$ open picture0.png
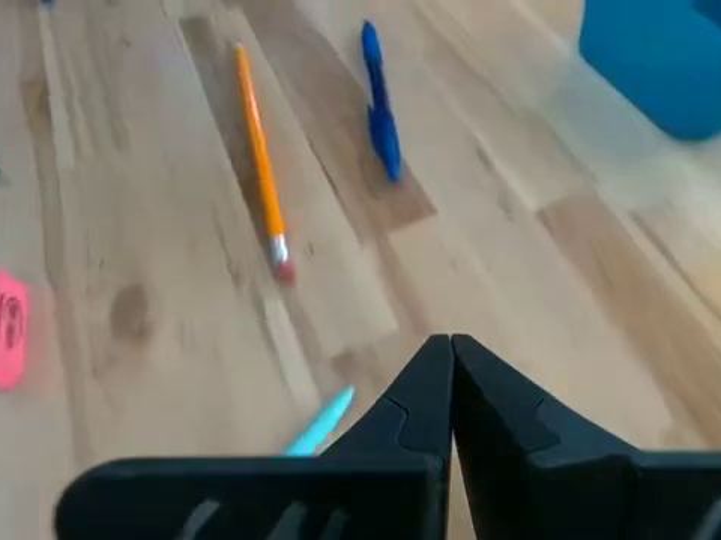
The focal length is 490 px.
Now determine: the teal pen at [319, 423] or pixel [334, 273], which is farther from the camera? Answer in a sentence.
Pixel [334, 273] is the farther one.

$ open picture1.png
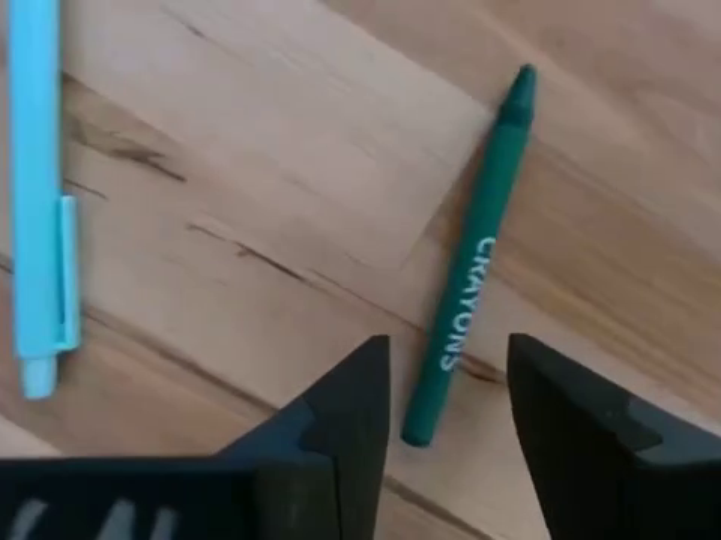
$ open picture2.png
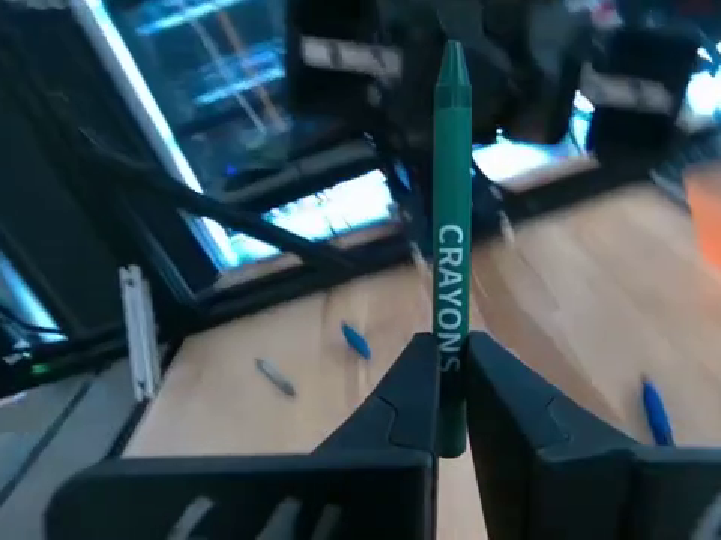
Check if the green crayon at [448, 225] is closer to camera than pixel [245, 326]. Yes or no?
yes

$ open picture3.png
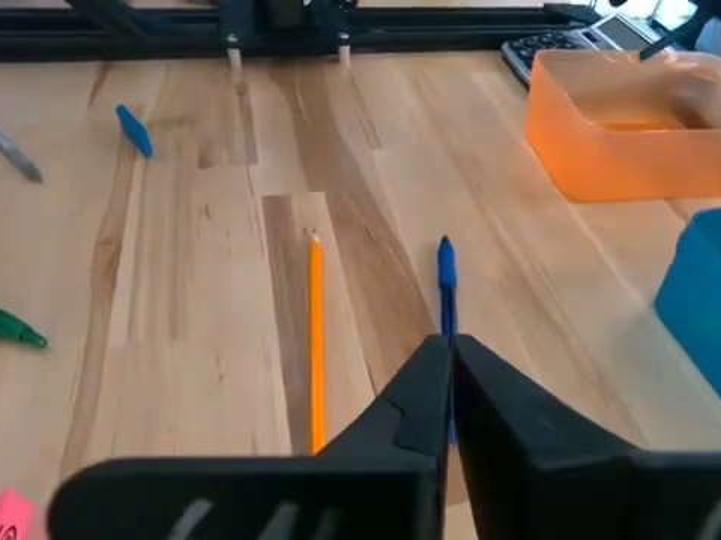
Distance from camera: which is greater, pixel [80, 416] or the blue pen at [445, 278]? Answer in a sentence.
The blue pen at [445, 278] is more distant.

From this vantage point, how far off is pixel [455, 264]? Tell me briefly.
Around 314 millimeters.

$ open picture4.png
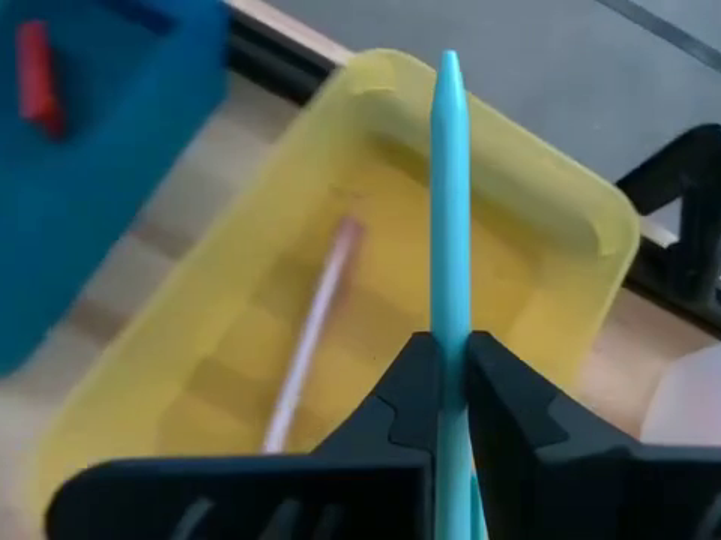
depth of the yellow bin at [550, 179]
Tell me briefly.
Approximately 195 millimeters.

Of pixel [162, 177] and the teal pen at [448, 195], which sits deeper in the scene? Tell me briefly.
Looks like pixel [162, 177].

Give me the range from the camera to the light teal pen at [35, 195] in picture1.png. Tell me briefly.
122 millimeters or so.

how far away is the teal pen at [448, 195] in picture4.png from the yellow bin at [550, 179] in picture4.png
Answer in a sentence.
I get 114 millimeters.

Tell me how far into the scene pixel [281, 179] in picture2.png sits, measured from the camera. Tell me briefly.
Approximately 929 millimeters.

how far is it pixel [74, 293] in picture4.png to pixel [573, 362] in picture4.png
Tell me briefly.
Approximately 199 millimeters.

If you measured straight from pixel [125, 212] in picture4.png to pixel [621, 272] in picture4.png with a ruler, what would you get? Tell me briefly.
About 200 millimeters apart.

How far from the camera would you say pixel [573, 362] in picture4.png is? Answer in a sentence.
It's about 176 millimeters away.

